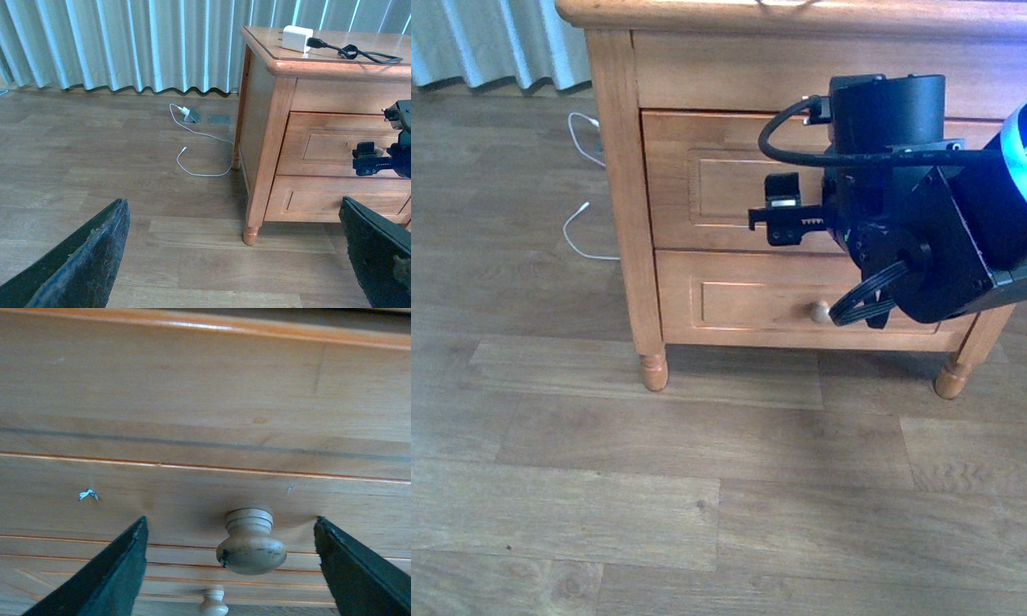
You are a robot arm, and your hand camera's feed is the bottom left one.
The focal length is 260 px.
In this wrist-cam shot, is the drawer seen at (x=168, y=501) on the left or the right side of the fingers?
Left
